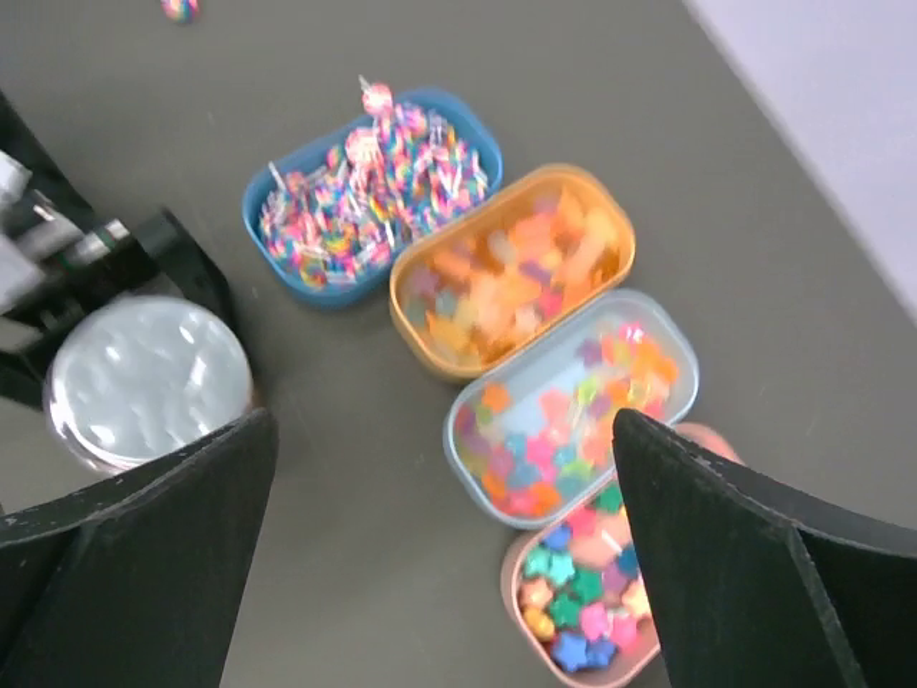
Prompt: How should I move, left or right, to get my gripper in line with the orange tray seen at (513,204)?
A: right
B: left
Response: A: right

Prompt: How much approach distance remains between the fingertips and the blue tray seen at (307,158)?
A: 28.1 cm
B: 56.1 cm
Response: A: 28.1 cm

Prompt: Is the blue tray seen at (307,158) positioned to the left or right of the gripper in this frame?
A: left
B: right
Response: A: left

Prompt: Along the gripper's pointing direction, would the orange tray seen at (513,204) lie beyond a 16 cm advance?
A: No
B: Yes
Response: B: Yes

